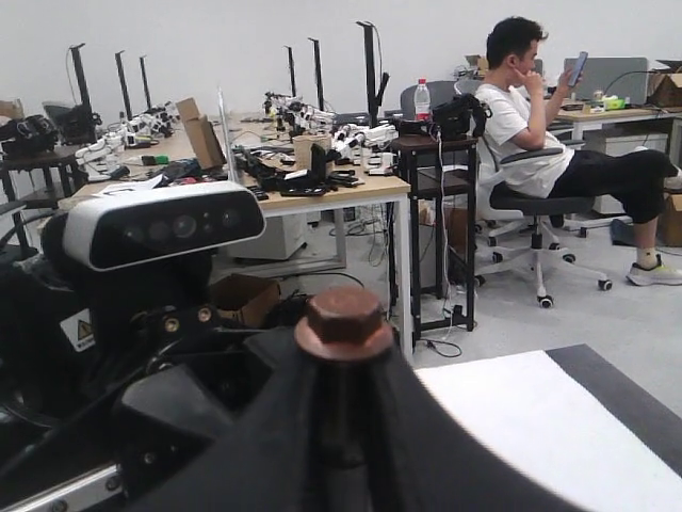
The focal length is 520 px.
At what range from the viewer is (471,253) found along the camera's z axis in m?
2.30

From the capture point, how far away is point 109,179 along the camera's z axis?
214.6 centimetres

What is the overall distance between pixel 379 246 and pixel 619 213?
1.39 meters

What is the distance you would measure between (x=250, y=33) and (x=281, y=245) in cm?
170.9

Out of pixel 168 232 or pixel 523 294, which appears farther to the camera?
pixel 523 294

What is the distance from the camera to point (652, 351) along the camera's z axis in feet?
6.29

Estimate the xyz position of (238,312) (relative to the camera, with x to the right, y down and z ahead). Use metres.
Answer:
(-0.390, 0.291, 1.955)

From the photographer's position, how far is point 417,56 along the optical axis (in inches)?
151.12

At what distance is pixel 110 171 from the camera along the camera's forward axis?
2.19 metres

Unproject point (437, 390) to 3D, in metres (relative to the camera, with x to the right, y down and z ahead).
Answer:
(0.127, 0.211, 0.709)

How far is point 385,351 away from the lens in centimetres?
10.7

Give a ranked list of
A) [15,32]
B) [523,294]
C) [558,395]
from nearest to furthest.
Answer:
[558,395] → [523,294] → [15,32]

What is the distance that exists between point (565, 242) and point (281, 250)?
5.206 feet

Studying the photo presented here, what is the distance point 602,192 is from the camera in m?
2.19

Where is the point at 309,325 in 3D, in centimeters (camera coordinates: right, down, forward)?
(-0.7, 1.9, 10.8)

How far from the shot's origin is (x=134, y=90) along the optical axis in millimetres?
3754

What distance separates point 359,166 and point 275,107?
1871mm

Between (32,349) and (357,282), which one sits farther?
(357,282)

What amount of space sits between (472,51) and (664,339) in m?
2.56

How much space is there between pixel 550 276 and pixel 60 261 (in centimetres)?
262.1

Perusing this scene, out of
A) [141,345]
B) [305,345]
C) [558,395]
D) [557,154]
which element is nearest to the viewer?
[305,345]

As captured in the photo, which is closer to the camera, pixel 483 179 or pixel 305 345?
pixel 305 345

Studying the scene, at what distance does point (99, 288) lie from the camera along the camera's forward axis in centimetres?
21.2
